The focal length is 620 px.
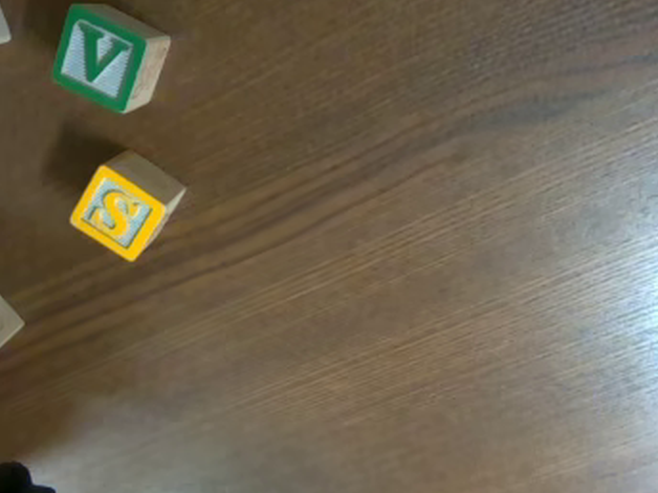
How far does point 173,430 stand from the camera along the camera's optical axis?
1.079ft

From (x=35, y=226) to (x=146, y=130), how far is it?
0.239 ft

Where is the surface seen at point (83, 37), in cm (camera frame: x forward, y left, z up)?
(23.1, 8.9, 7.6)

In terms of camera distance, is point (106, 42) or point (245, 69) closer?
point (106, 42)

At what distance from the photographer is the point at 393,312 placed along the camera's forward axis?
296 mm

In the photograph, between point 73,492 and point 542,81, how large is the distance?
12.82 inches

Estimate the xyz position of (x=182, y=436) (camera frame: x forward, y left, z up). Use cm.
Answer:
(33.0, 7.8, -10.2)

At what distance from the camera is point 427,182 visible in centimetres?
27.3

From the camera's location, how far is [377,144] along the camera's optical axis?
268 mm

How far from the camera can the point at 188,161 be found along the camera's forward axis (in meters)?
0.276

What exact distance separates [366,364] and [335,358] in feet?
0.051

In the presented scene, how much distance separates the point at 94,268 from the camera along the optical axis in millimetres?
297

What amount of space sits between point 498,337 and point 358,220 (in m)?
0.090

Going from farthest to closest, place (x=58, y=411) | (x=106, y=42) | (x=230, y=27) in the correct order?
(x=58, y=411) → (x=230, y=27) → (x=106, y=42)

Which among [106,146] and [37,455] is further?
[37,455]

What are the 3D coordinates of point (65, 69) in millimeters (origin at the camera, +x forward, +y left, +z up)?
(235, 98, 66)

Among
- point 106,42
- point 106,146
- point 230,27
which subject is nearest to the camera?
point 106,42

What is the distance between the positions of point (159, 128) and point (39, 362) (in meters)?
0.141

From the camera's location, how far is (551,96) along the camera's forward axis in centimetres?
25.7

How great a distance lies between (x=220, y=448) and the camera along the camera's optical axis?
0.331 metres

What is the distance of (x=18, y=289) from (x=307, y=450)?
0.167 meters

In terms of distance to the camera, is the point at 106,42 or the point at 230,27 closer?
the point at 106,42

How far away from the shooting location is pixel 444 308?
29.4cm
